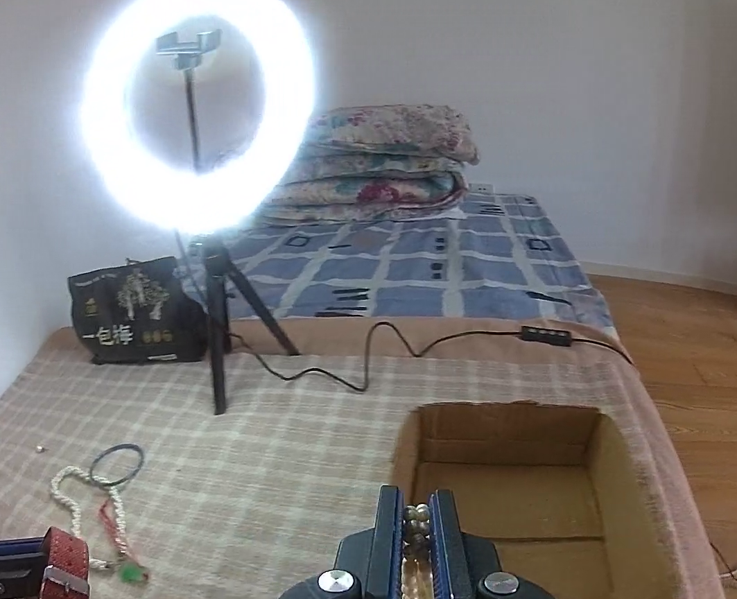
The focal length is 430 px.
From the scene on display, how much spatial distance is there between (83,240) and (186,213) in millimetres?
547

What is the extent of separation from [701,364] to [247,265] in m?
1.274

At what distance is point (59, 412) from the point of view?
477mm

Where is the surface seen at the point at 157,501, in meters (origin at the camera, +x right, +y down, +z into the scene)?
(-0.205, 0.177, 0.334)

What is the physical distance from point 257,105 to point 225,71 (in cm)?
5.2

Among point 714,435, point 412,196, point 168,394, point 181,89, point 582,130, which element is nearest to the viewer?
point 181,89

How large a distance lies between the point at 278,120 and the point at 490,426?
320mm

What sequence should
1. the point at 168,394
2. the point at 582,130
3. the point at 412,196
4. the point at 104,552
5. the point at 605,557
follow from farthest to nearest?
the point at 582,130
the point at 412,196
the point at 168,394
the point at 104,552
the point at 605,557

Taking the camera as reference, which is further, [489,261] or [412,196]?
[412,196]

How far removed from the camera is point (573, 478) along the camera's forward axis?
30.6 cm

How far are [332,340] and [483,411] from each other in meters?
0.284

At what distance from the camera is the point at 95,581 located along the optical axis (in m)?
0.250

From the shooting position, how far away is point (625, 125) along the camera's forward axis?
129.5 cm

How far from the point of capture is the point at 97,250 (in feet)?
2.670

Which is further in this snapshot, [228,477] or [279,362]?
[279,362]

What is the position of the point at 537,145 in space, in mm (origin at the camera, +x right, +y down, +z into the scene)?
(597, -593, 1423)

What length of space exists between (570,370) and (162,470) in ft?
1.525

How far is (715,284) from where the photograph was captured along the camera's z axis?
1418mm

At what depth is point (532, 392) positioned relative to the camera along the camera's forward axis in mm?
429

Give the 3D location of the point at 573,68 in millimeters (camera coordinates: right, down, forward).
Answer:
(693, -881, 1263)

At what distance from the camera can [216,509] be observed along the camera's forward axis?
12.74 inches

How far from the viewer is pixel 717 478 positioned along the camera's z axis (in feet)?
1.989
